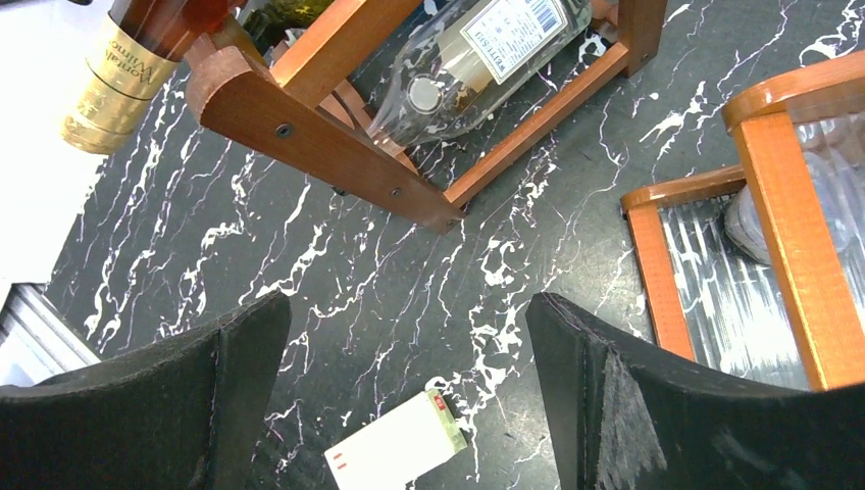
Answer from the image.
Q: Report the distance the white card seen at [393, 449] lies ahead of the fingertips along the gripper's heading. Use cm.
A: 2.5
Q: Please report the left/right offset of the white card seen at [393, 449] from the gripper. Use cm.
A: 2.5 left
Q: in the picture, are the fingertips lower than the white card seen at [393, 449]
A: no
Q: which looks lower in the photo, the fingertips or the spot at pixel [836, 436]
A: the spot at pixel [836, 436]
